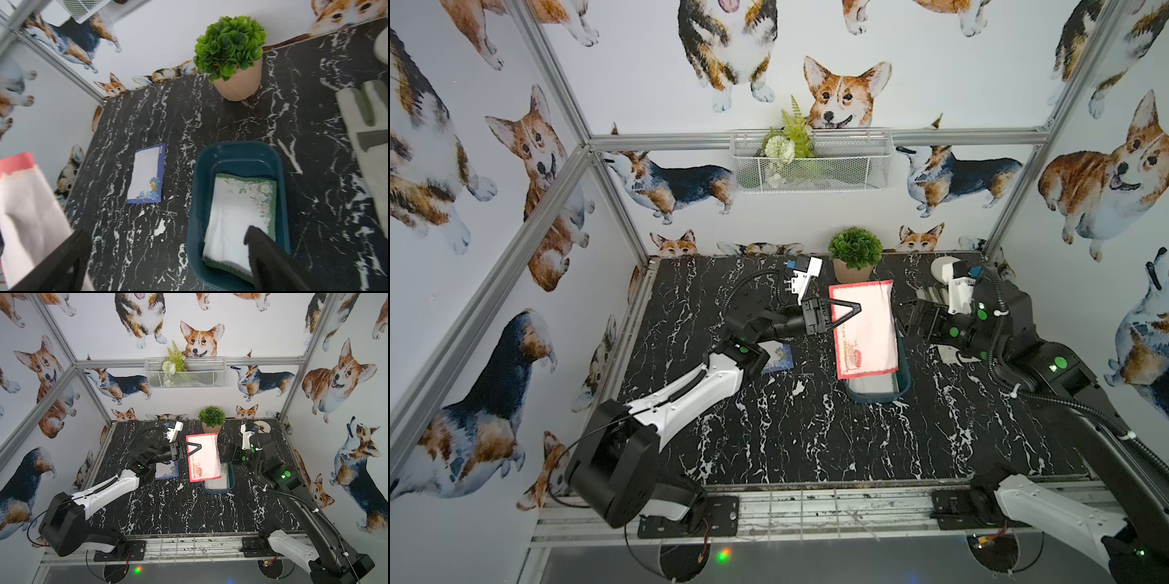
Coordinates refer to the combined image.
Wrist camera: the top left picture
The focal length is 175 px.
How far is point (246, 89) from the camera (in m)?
0.43
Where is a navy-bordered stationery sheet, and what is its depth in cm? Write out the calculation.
Pixel: (146, 174)
Opposite edges: (143, 203), (148, 147)
Size in pixels = √((148 - 143)² + (203 - 147)²) = 56 px
True size ≈ 16.4 cm
Distance = focal length · true size / size in pixels = 175 · 16.4 / 56 = 51.2 cm
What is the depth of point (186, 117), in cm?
55.0
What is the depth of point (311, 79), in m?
0.40
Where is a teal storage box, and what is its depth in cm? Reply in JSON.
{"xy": [237, 151], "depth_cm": 38.8}
